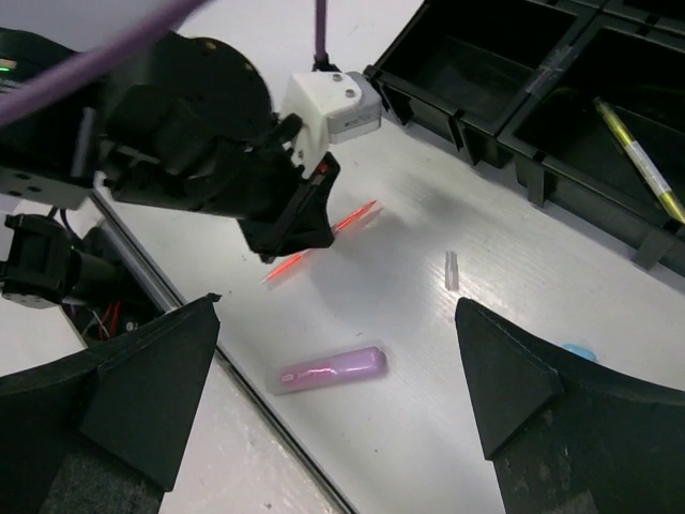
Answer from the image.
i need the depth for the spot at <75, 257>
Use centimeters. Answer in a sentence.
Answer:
Measured from the camera, the spot at <75, 257> is 46.7cm away.
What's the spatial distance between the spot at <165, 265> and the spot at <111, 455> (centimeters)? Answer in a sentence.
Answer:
Measured in 3D, the distance from the spot at <165, 265> to the spot at <111, 455> is 46.4cm.
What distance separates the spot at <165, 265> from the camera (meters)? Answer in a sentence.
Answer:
From where the picture was taken, the spot at <165, 265> is about 0.512m away.
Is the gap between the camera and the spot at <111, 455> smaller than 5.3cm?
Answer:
nope
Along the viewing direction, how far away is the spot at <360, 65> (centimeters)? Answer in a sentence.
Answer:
The camera is separated from the spot at <360, 65> by 47.8cm.
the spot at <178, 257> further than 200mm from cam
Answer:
yep
